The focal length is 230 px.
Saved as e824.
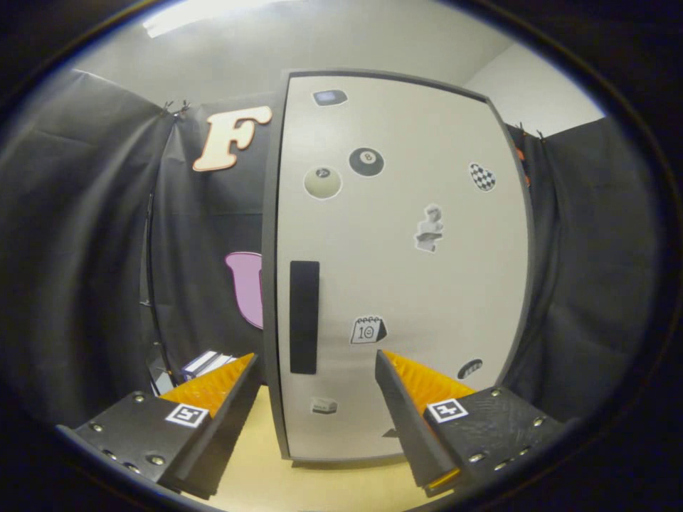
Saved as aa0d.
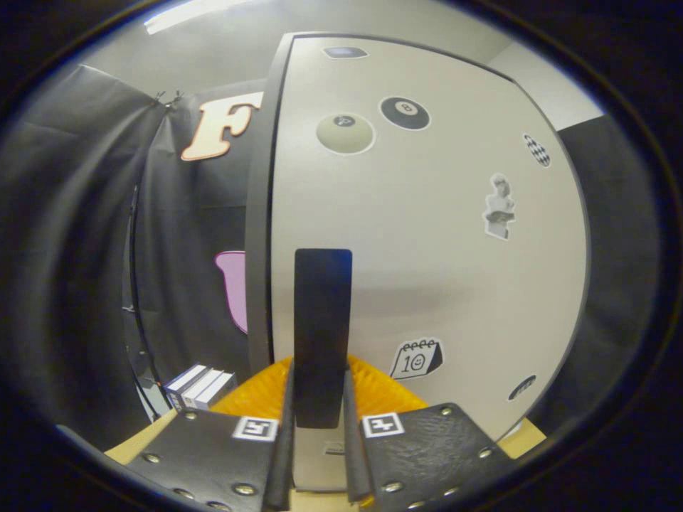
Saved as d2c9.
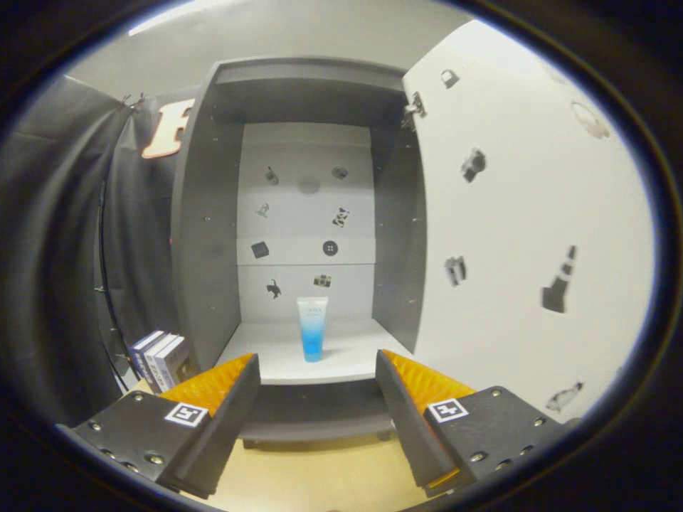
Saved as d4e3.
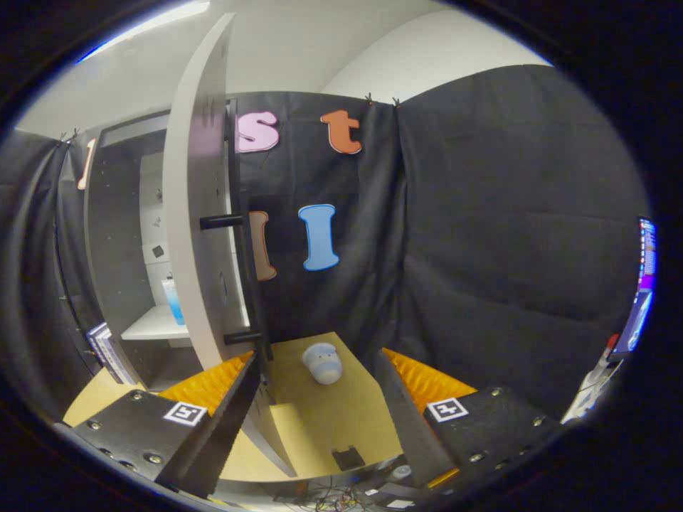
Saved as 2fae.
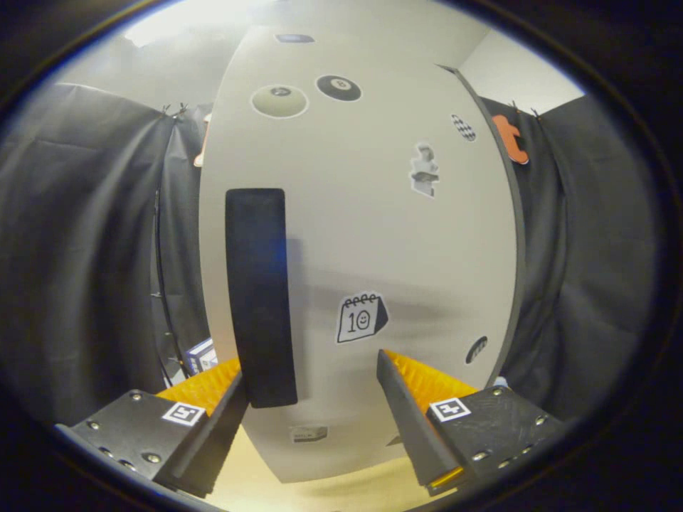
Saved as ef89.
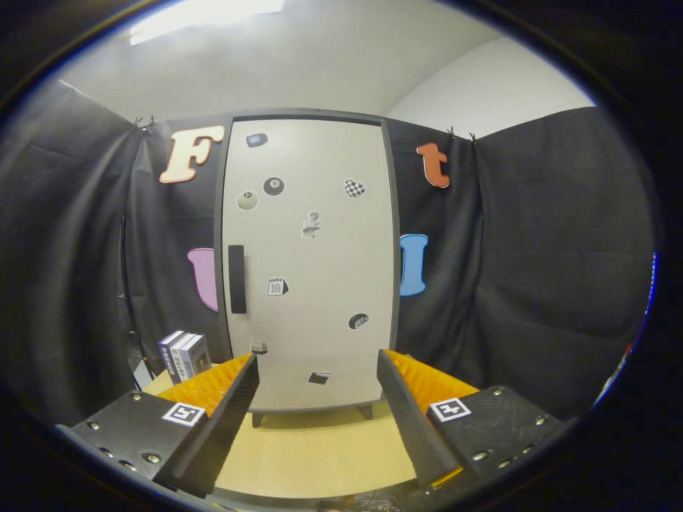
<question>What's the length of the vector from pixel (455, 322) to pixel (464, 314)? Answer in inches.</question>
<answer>3.0 in.</answer>
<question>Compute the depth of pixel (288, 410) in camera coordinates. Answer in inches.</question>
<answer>18.3 in.</answer>
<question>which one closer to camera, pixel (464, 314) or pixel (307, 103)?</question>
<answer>Pixel (464, 314).</answer>
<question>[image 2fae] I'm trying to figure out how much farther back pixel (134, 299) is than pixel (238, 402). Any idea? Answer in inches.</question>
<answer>19.5 in.</answer>
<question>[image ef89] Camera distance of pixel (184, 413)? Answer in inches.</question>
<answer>2.1 in.</answer>
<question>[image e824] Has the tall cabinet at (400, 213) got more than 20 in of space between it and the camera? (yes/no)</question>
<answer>No.</answer>
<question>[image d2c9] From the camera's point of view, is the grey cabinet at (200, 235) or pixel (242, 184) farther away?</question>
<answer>Pixel (242, 184).</answer>
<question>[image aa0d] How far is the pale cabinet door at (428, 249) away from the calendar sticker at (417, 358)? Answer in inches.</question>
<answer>3.6 in.</answer>
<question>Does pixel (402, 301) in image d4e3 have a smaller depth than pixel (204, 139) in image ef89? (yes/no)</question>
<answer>No.</answer>
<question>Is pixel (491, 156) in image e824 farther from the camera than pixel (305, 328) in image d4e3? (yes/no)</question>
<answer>No.</answer>
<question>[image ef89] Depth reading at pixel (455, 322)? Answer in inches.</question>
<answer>42.8 in.</answer>
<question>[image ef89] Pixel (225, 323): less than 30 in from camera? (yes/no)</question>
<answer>Yes.</answer>
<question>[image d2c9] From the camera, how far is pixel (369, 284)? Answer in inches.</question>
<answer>23.8 in.</answer>
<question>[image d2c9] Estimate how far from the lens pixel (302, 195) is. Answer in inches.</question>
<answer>22.3 in.</answer>
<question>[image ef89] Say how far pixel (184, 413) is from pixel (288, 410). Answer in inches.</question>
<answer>22.5 in.</answer>
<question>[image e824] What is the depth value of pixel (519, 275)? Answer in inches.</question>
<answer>10.2 in.</answer>
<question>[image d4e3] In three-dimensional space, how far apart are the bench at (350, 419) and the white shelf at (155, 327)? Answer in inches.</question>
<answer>23.6 in.</answer>
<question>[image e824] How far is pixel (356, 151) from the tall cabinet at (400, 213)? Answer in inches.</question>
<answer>4.0 in.</answer>
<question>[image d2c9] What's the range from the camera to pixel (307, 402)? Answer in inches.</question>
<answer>17.4 in.</answer>
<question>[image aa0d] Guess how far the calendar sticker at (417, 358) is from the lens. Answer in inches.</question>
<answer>6.0 in.</answer>
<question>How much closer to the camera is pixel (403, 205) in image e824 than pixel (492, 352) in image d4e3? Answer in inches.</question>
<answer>17.8 in.</answer>
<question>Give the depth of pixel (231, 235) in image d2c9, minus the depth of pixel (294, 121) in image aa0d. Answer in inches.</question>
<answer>13.2 in.</answer>
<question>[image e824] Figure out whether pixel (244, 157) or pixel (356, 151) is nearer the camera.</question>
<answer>Pixel (356, 151).</answer>
